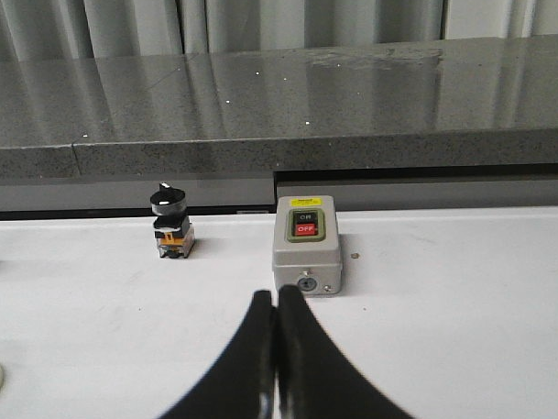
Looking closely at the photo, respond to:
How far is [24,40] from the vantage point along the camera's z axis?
1.056m

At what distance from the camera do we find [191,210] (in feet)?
1.813

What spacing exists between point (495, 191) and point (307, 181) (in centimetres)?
20.9

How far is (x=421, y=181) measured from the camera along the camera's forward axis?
510 millimetres

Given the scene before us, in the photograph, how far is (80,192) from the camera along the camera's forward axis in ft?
1.783

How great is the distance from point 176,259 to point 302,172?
170 millimetres

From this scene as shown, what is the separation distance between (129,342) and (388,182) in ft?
1.037

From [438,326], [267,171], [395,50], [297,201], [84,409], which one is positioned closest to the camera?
[84,409]

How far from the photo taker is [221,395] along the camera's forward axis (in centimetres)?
6.9

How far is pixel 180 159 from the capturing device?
50.0 cm

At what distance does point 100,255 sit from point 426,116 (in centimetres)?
39.1

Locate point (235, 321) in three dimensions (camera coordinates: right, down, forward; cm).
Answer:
(-3.7, 9.3, 37.8)

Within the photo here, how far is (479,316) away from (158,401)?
252mm

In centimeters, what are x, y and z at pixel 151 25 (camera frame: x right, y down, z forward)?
(-28.8, -41.7, 101.7)

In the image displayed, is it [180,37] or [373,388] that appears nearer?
[373,388]

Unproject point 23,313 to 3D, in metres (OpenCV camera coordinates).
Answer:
(-0.226, 0.091, 0.402)

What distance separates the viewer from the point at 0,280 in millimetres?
448

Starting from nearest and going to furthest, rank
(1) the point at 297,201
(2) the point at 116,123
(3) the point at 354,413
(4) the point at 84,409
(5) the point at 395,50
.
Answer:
(3) the point at 354,413 < (4) the point at 84,409 < (1) the point at 297,201 < (2) the point at 116,123 < (5) the point at 395,50

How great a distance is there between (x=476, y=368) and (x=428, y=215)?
217mm

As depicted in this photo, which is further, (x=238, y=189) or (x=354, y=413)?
(x=238, y=189)

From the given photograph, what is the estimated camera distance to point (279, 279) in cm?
38.9

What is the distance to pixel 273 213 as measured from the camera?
1.785 feet

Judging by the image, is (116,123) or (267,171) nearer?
(267,171)
